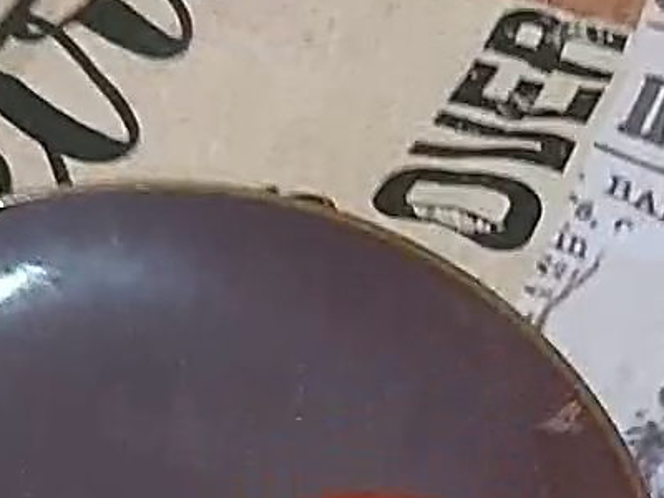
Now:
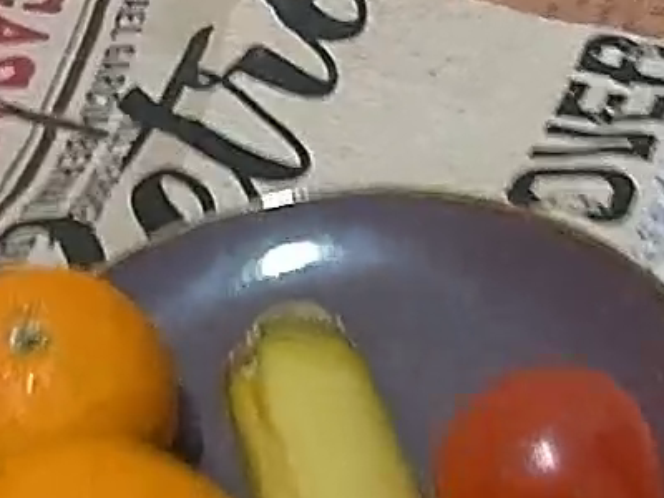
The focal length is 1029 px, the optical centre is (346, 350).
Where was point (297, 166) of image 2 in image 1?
[123, 142]
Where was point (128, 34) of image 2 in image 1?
out of view
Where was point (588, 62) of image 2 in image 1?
[499, 39]
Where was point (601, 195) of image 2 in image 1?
[495, 210]
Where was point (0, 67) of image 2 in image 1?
out of view
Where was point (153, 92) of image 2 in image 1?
out of view
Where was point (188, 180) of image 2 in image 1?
out of view
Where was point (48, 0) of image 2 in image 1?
out of view
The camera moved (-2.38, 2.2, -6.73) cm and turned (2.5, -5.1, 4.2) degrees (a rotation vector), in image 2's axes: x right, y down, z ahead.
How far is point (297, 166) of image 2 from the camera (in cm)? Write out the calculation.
In image 1: (123, 142)
Lens distortion: too large to triangulate
Estimated depth: about 34.9 cm
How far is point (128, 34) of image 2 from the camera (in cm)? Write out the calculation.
In image 1: out of view, so can't triangulate
Estimated depth: about 40.4 cm
